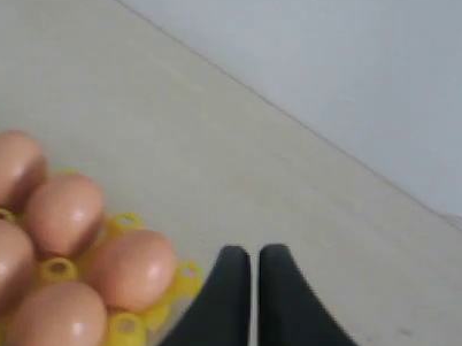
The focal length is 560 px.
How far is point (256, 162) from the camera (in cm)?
47.2
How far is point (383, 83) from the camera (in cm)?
45.0
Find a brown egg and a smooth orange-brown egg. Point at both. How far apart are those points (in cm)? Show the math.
Brown egg: at (133, 267), depth ~ 29.2 cm
Smooth orange-brown egg: at (64, 209), depth ~ 30.4 cm
Offset across the image ~ 4.8 cm
Depth offset = 30.4 - 29.2 = 1.2 cm
Total distance = sqrt(offset across the image**2 + depth offset**2) = sqrt(4.8**2 + 1.2**2) = 4.9 cm
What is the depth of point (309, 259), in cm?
40.8
